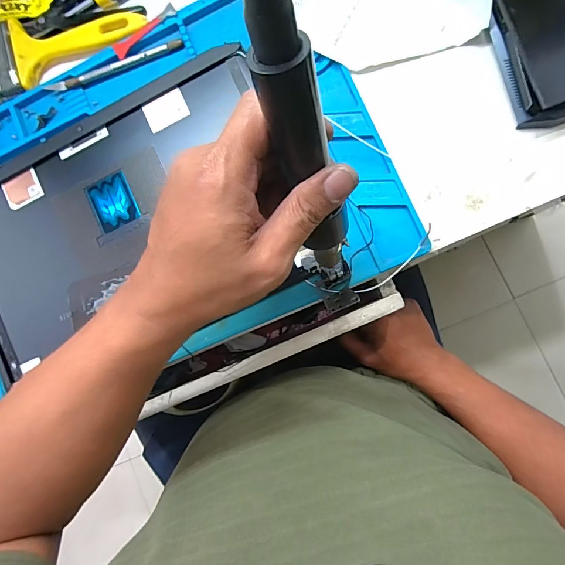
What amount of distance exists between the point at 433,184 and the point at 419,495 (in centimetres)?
25.3

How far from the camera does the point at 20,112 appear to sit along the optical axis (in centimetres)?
39.5

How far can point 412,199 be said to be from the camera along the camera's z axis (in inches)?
13.32

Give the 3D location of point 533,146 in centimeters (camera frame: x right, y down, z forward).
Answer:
(22.2, -12.0, 32.6)

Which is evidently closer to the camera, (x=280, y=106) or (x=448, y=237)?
(x=280, y=106)

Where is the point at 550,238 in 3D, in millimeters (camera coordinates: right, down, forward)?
(728, -119, 1000)

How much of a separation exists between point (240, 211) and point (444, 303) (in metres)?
0.991

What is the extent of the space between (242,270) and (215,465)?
183mm

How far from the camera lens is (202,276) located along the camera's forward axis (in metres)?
0.197

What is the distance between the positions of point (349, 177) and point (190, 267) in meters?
0.097

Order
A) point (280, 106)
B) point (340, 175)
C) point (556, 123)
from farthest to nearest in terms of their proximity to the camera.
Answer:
point (556, 123)
point (340, 175)
point (280, 106)

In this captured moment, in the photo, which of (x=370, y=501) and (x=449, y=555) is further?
(x=370, y=501)

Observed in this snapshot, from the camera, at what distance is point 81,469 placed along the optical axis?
0.253m

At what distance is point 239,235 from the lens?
18.8 cm

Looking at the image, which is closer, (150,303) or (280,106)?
(280,106)

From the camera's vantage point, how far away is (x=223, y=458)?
0.299 m

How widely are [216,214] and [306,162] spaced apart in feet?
0.187

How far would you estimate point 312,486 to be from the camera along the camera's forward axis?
246 millimetres

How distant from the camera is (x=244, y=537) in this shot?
8.59 inches

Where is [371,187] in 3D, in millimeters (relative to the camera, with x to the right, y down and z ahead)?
(82, -88, 340)

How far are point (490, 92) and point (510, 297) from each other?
0.822 meters

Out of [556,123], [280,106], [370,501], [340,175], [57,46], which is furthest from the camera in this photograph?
[57,46]

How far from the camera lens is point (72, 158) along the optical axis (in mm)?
375
